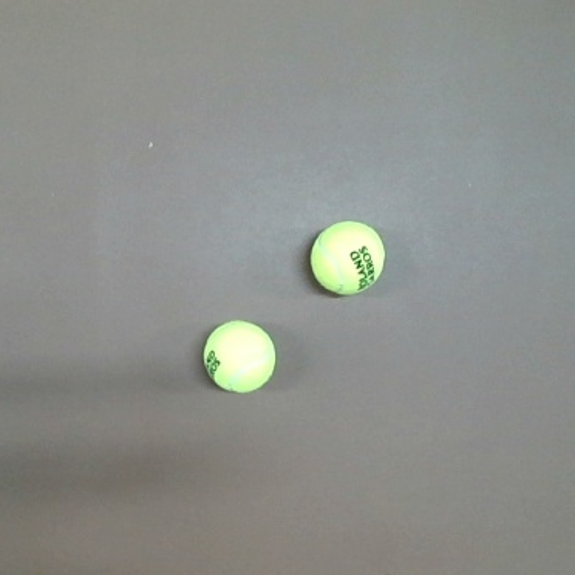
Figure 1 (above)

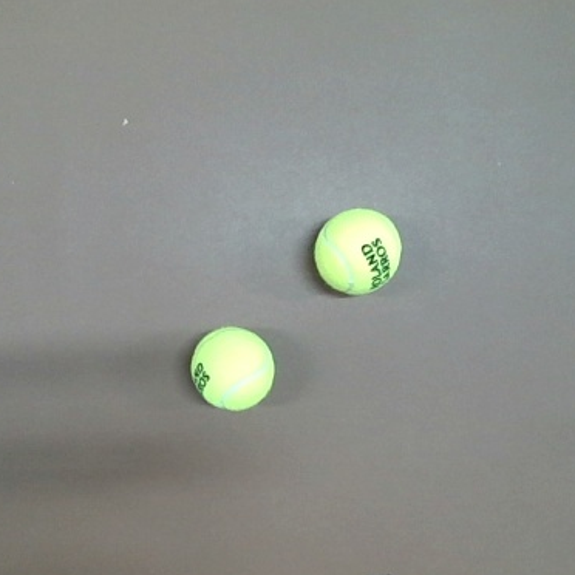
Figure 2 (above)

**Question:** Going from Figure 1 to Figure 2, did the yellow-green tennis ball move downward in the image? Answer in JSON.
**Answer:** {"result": "no"}

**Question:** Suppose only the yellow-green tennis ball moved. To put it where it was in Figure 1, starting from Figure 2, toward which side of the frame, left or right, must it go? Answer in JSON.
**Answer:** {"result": "left"}

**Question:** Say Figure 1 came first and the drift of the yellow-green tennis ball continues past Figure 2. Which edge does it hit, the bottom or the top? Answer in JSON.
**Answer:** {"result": "the top"}

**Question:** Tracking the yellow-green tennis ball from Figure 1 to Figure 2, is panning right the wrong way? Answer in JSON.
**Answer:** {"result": "no"}

